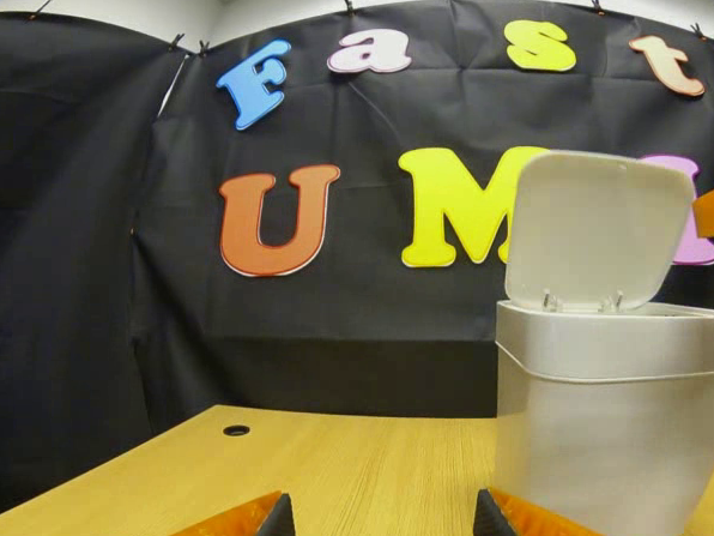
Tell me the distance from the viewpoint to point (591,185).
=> 33.1 cm
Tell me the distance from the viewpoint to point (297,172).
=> 84.3 cm
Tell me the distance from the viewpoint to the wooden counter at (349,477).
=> 44.0 cm
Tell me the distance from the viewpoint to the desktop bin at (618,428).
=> 17.5 cm
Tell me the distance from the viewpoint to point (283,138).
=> 87.0 cm
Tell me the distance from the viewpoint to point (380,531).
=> 30.6 cm
